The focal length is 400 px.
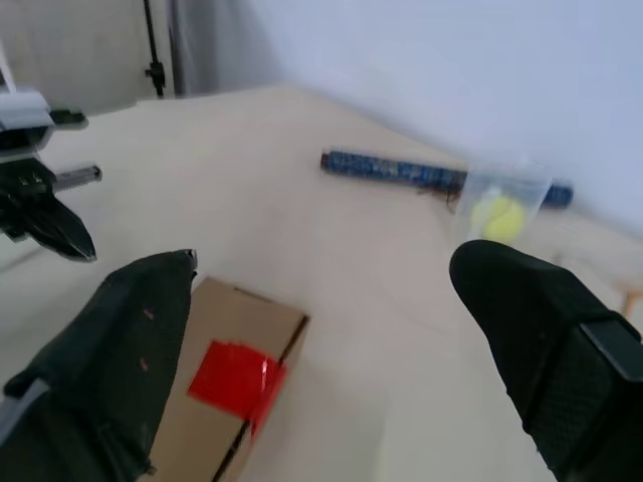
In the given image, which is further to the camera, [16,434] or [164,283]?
[164,283]

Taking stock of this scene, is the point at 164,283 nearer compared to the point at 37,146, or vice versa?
the point at 164,283

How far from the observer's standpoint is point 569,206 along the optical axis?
0.635 m

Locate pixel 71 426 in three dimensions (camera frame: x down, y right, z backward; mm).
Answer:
(30, -39, -62)

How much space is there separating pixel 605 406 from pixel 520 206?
46.7cm

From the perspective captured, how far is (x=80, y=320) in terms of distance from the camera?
6.6cm

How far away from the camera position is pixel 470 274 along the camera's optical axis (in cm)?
9.6

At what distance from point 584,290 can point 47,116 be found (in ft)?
1.049

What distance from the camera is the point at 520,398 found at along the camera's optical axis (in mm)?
76

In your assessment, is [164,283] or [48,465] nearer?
[48,465]

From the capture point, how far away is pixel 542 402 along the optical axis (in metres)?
0.071

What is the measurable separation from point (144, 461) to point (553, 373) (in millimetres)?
76

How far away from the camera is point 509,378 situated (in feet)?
0.264

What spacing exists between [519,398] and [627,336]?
0.95 inches

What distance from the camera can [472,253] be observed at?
0.316ft

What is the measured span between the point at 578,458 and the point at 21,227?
0.342m

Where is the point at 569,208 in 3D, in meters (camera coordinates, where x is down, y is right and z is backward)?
(-0.051, 0.404, -0.633)

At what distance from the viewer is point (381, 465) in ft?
0.957

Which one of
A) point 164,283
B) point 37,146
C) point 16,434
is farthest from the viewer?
point 37,146

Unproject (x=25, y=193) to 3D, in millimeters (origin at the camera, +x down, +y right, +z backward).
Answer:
(-32, -196, -264)

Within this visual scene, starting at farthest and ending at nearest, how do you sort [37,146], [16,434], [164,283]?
[37,146] → [164,283] → [16,434]

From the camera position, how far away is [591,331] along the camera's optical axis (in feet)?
0.200

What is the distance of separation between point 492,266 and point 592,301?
0.023 meters
